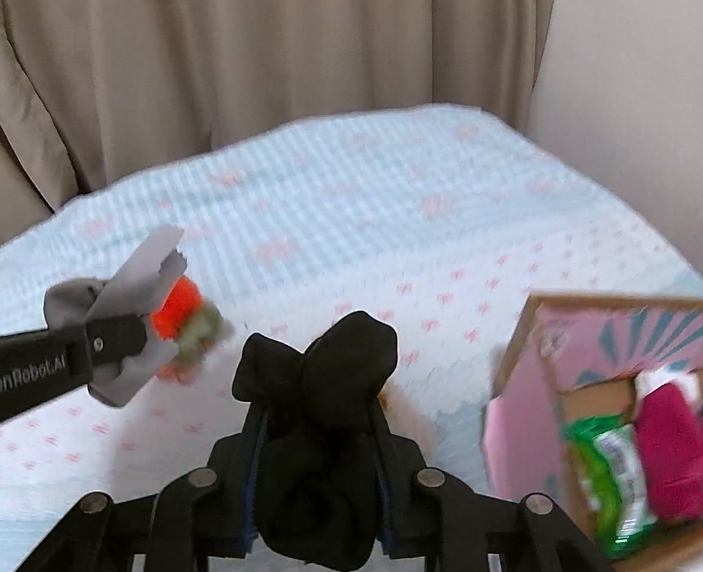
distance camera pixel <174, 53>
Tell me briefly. Looks like 0.517 m.
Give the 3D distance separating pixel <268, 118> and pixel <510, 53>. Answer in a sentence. It comes to 0.571 m.
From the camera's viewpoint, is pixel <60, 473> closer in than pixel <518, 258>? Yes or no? yes
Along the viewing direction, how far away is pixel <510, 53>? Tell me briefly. Close to 0.668 m.
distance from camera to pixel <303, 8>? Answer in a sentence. Its depth is about 0.522 m.
